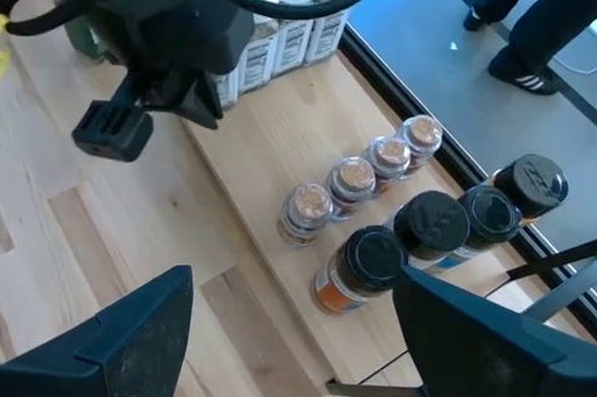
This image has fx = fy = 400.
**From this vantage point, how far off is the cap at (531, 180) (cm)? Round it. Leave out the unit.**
29

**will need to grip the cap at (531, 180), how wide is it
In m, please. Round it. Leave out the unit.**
0.04

